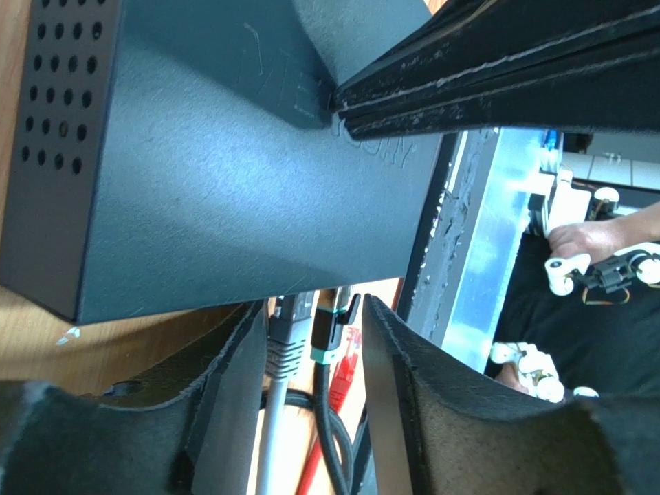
Can you tell me which is farther away, the point at <73, 214> or the point at <458, 335>? Answer in a sentence.

Of the two, the point at <73, 214> and the point at <458, 335>, the farther is the point at <458, 335>.

Camera distance of the point at <52, 112>? A rough figure will do. Answer in a sentence.

From the viewpoint of this photo, the point at <52, 112> is 7 centimeters away.

Please report the distance between the lens and the point at <253, 163>. A rough figure will do. Answer in a sentence.

The camera is separated from the point at <253, 163> by 9 centimeters.

What's the depth of the point at <34, 229> in this frame? A rough figure will do. Answer in a sentence.

The z-distance from the camera to the point at <34, 229> is 7 centimeters.

What's the camera's distance to the point at <546, 85>? A rough figure will do. Answer in a sentence.

The range from the camera to the point at <546, 85> is 8 centimeters.

camera to the point at <21, 167> distance pls
A rough figure will do. Answer in a sentence.

The point at <21, 167> is at a depth of 7 centimeters.

Measure how far the point at <546, 85> and the point at <253, 163> are from each other. A rough figure will do. Answer in a sentence.

The point at <546, 85> and the point at <253, 163> sit about 6 centimeters from each other.

Measure how far the point at <21, 167> and the point at <34, 229> are from each other. A rough figure will do. Answer in a sentence.

The distance of the point at <21, 167> from the point at <34, 229> is about 1 centimeter.

